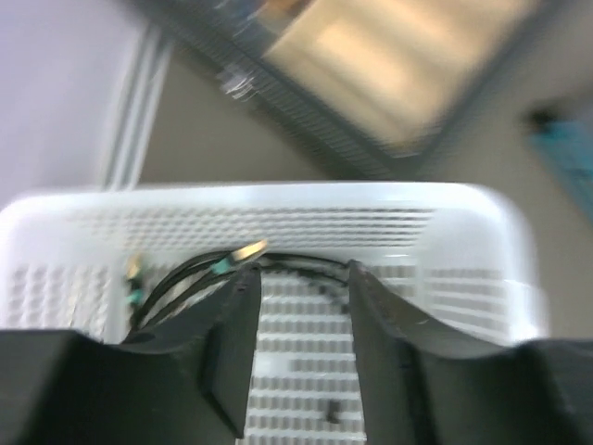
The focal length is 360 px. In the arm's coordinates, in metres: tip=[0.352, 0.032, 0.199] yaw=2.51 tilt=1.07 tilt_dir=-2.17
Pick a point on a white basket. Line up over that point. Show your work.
White basket: at (449, 245)
Where the gripper would land: (319, 284)
Offset right in the picture: about 0.096 m
Offset up in the picture: about 0.024 m
Picture right, in the arm's axes = (cos(yaw), sin(yaw)) = (cos(2.51), sin(2.51)) = (-0.807, 0.590)
Picture up, in the arm's axes = (-sin(yaw), cos(yaw)) = (-0.590, -0.807)
Move = offset right * picture right + offset up * picture up = 0.096 * (-0.807, 0.590) + 0.024 * (-0.590, -0.807) = (-0.092, 0.037) m
Target = tip + move = (0.352, 0.032) + (-0.092, 0.037) = (0.260, 0.069) m
Distance to move = sqrt((-0.092)^2 + 0.037^2) = 0.099 m
Lined up before the move (within 0.02 m)? 0.099 >= 0.02, so no
